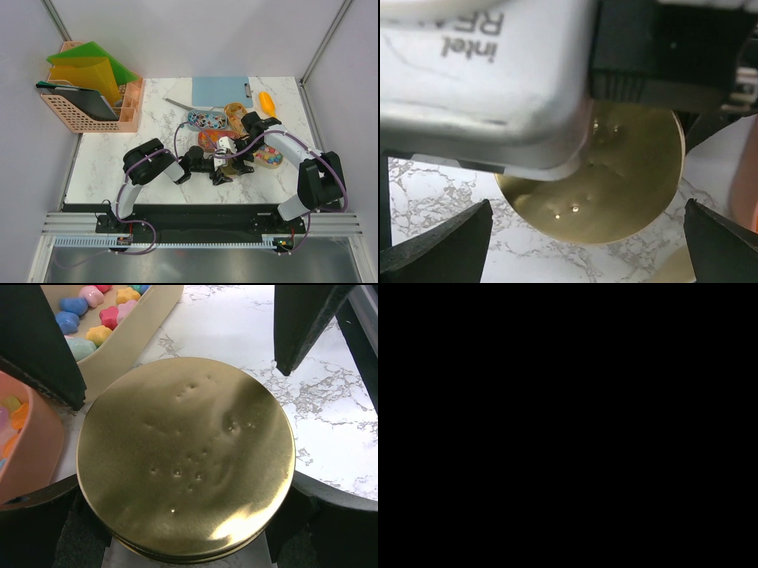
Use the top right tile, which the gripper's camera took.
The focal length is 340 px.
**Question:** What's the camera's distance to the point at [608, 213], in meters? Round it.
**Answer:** Approximately 0.15 m

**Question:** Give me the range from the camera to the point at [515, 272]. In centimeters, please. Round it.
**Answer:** Approximately 24 cm

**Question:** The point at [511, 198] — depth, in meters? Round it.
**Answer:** Approximately 0.15 m

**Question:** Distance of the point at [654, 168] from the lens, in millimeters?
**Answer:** Approximately 139 mm

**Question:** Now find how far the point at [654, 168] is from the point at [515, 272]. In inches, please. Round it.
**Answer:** Approximately 6 in

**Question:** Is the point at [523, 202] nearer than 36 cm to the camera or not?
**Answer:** Yes

